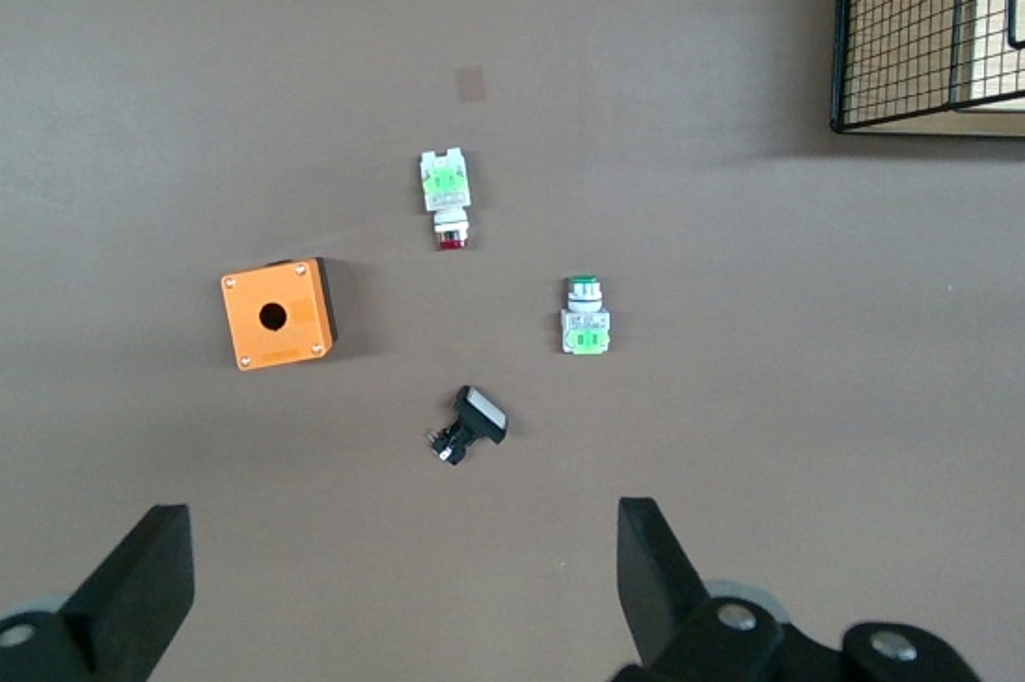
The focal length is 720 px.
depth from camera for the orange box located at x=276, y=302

22.2 inches

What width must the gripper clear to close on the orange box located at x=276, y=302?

3.1 inches

